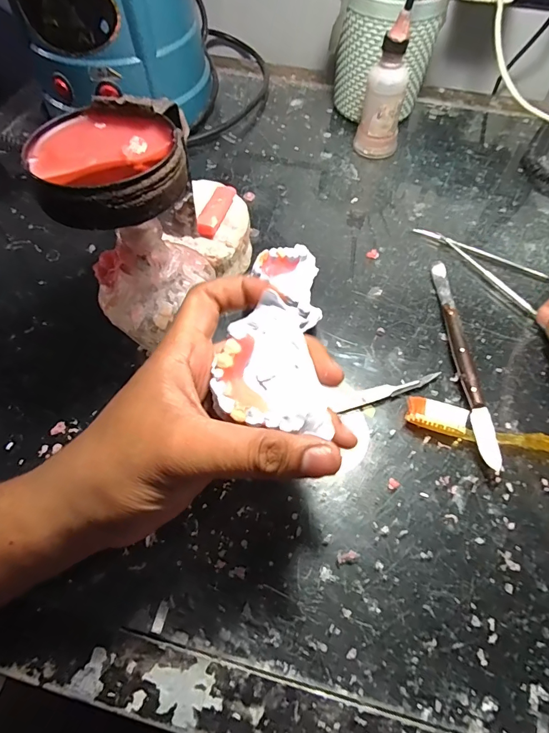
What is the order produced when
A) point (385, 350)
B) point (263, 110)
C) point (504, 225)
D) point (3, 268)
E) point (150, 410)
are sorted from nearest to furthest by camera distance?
1. point (150, 410)
2. point (385, 350)
3. point (3, 268)
4. point (504, 225)
5. point (263, 110)

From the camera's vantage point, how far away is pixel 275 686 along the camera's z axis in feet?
0.675

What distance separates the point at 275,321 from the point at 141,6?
320mm

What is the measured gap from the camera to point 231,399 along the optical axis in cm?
17.8

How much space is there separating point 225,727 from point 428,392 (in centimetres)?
22.3

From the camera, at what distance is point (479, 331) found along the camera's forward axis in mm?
315

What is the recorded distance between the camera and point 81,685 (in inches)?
8.05

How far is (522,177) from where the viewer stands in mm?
408

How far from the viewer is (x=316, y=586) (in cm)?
22.6

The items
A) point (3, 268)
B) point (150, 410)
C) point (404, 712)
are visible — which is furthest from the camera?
point (3, 268)

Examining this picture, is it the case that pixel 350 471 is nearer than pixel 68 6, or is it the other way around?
pixel 350 471

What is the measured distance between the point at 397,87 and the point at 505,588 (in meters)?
0.396

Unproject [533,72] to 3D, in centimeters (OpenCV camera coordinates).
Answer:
(29.5, -33.5, 46.9)

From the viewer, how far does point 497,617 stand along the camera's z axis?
8.67 inches

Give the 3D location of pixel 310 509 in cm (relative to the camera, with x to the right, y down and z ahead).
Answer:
(2.2, 8.5, 24.6)

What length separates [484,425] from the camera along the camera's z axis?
261 mm

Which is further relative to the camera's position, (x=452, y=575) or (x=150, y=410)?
(x=452, y=575)

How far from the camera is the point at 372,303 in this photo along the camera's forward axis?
0.326 meters

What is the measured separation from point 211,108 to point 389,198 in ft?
0.712

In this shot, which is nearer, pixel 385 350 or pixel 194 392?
pixel 194 392

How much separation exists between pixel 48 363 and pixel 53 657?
0.177 metres

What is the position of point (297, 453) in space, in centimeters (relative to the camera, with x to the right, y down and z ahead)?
(0.9, 3.5, 16.6)

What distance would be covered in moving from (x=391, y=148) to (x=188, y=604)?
0.429m
